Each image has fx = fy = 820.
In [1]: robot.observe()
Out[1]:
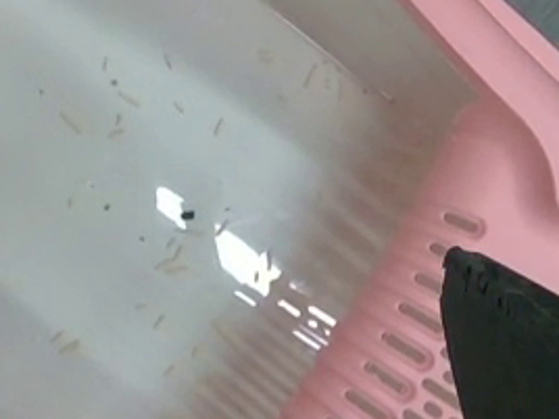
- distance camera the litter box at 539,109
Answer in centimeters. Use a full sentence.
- The camera sees the litter box at 539,109 at a depth of 28.0 cm.
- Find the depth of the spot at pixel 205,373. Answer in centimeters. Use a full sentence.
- Relative to the camera, the spot at pixel 205,373 sits at a depth of 36.2 cm.
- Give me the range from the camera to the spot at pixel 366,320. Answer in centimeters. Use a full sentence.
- From the viewpoint of this photo, the spot at pixel 366,320 is 29.7 cm away.
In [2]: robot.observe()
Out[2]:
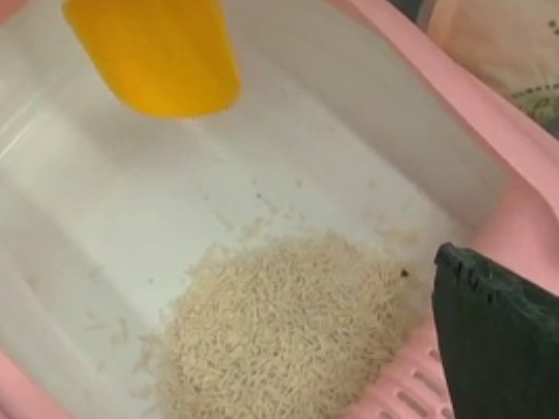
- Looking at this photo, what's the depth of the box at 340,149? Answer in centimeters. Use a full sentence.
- The distance between the lens and the box at 340,149 is 49.9 cm.
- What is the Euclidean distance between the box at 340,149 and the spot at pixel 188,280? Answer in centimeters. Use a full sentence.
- The Euclidean distance from the box at 340,149 to the spot at pixel 188,280 measures 12.1 cm.
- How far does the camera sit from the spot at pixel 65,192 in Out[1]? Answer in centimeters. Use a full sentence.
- Judging by eye, the spot at pixel 65,192 in Out[1] is 35.0 cm from the camera.
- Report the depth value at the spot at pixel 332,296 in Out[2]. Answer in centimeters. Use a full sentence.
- Relative to the camera, the spot at pixel 332,296 in Out[2] sits at a depth of 46.5 cm.
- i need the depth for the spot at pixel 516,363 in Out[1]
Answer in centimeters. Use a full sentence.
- From where the picture was taken, the spot at pixel 516,363 in Out[1] is about 11.5 cm away.
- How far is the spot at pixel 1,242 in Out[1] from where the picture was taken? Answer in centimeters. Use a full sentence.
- The distance from the camera to the spot at pixel 1,242 in Out[1] comes out to 34.5 cm.
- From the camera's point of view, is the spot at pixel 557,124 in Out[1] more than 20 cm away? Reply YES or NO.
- YES.
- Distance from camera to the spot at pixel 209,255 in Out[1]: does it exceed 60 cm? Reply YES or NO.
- NO.
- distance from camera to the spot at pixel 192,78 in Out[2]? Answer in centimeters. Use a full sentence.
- Looking through the camera, the spot at pixel 192,78 in Out[2] is about 34.7 cm away.
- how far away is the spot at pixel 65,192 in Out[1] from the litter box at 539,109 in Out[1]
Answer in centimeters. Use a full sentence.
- Measured point to point, the litter box at 539,109 in Out[1] and the spot at pixel 65,192 in Out[1] are 19.5 cm apart.
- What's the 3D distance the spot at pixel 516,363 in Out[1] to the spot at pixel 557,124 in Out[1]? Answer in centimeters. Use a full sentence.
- Between the spot at pixel 516,363 in Out[1] and the spot at pixel 557,124 in Out[1], the distance is 18.6 cm.
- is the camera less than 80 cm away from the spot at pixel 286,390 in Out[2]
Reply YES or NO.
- YES.
